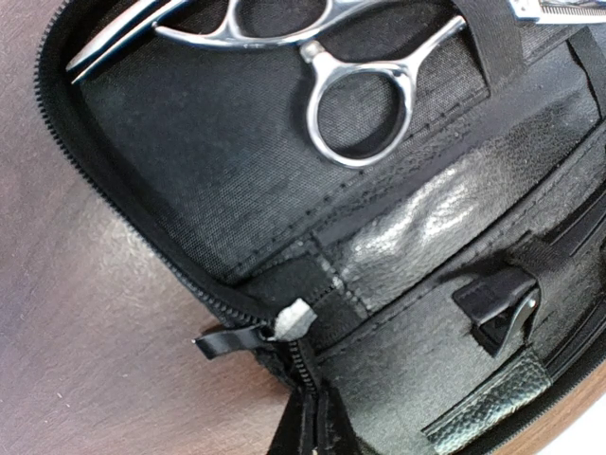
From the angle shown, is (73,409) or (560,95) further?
(73,409)

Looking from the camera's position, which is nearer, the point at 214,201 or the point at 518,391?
the point at 214,201

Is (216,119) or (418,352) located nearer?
(216,119)

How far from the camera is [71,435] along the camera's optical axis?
0.328 ft

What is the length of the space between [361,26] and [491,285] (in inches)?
3.08

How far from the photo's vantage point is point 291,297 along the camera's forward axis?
0.275 ft

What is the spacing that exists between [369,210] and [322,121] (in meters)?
0.025

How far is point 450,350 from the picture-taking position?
9.4cm

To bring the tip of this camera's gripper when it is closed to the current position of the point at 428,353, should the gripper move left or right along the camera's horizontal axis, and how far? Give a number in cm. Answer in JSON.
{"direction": "right", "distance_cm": 3.7}

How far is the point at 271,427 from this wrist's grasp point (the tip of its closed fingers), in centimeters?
2.5

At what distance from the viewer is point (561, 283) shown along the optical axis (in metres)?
0.078

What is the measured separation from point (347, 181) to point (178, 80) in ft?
0.162

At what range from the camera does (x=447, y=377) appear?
9.8 centimetres

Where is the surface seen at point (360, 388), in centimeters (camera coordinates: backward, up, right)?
(-9.6, -4.9, 1.6)

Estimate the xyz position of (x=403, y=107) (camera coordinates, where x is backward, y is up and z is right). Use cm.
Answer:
(-7.1, 3.1, 2.2)

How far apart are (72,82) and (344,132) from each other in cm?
7.6

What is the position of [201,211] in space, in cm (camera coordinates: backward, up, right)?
(-7.7, 0.6, -2.8)

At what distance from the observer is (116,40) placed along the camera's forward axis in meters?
0.061

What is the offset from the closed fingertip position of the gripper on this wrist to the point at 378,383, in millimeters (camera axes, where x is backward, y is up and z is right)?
(-2, 5, 21)

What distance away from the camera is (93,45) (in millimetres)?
61

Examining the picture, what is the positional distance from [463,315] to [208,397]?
89 mm

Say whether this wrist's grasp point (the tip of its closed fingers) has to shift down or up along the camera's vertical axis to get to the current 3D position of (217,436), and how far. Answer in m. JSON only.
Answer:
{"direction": "down", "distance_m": 0.023}

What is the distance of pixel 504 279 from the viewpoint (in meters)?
0.081

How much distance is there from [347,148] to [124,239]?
0.224ft

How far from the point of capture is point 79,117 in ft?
0.219
